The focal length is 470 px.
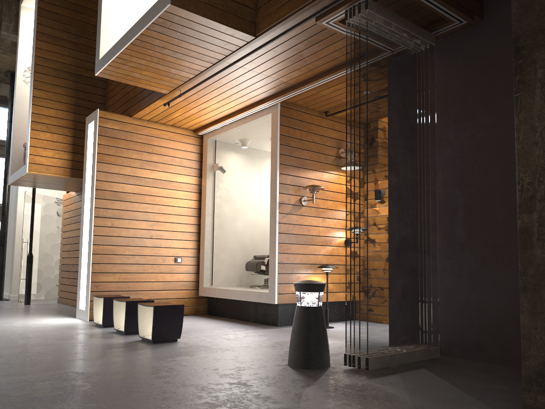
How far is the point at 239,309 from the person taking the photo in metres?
7.12

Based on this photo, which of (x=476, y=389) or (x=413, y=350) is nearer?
(x=476, y=389)

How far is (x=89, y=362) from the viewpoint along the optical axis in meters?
3.83

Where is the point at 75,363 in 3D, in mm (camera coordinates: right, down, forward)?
(-1578, 1090, 3783)

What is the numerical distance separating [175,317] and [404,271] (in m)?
2.41

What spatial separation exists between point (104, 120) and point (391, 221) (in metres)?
4.90

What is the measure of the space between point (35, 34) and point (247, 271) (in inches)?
203

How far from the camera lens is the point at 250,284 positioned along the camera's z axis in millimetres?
8213

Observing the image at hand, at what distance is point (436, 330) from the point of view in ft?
13.7

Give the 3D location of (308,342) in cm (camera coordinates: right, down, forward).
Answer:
(29, 91, 374)

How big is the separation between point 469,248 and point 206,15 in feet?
10.5

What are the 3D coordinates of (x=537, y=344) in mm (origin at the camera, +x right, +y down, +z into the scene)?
(1064, 466, 1891)

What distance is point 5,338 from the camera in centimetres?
499

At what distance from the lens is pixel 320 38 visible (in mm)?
4661

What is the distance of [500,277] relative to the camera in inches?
158

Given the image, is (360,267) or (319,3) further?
(319,3)

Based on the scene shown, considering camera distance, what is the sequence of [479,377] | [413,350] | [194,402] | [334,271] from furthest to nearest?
[334,271] > [413,350] > [479,377] > [194,402]

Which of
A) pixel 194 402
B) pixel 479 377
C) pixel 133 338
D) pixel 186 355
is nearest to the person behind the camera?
pixel 194 402

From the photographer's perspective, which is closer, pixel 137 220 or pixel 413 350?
pixel 413 350

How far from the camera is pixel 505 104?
4.08 meters

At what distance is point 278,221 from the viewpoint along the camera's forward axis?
20.6ft

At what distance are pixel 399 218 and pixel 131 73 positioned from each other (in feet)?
11.9

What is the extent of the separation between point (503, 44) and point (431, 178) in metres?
1.31
